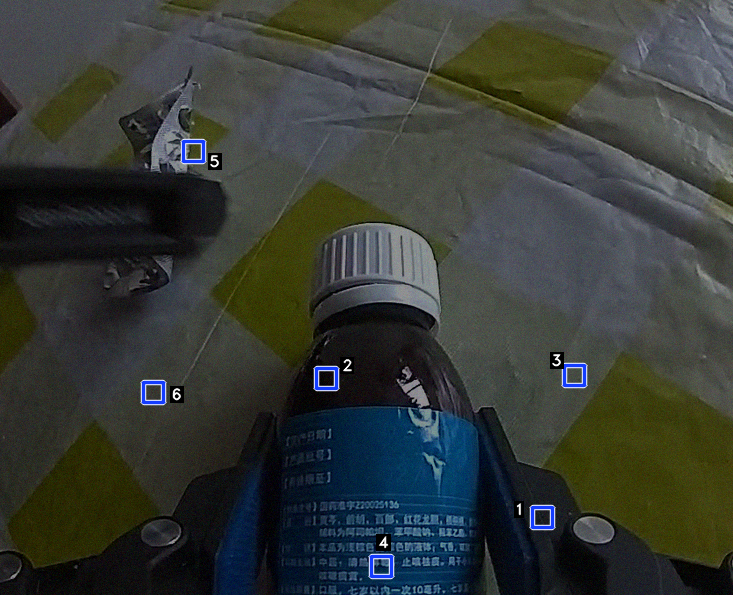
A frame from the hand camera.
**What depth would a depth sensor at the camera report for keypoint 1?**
7.8 cm

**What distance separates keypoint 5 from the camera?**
20.8 cm

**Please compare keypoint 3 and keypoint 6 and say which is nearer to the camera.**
keypoint 3

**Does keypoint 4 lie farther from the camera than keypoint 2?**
no

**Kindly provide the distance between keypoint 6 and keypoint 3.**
12.0 cm

